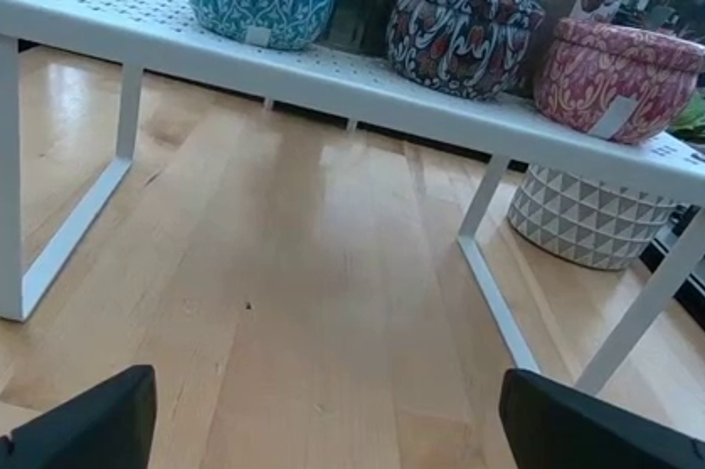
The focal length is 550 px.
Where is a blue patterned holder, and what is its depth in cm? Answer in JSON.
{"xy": [291, 27], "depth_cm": 21.3}
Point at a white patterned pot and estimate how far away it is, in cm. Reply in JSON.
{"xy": [594, 221], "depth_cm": 48.0}
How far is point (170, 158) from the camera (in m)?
0.48
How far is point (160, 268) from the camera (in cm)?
35.1
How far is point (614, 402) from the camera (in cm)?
34.7
